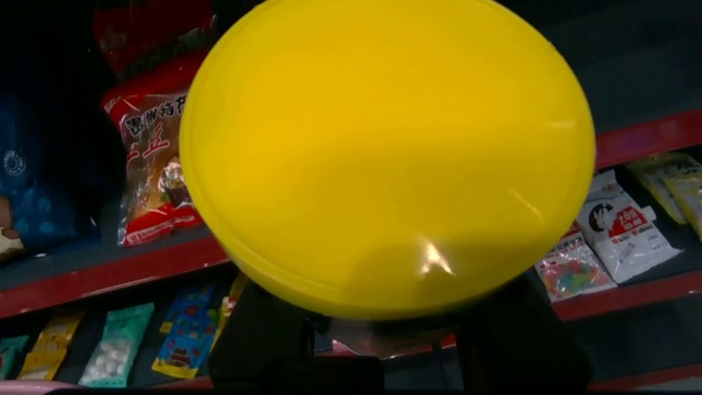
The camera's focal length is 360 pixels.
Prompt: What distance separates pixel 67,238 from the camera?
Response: approximately 54.1 cm

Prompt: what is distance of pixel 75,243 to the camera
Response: approximately 54.5 cm

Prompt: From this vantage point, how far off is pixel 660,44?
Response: approximately 48.6 cm

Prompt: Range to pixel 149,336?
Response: approximately 91.0 cm

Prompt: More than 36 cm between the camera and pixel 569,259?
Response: yes

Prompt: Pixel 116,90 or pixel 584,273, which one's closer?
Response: pixel 116,90

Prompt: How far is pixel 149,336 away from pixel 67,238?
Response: approximately 47.2 cm

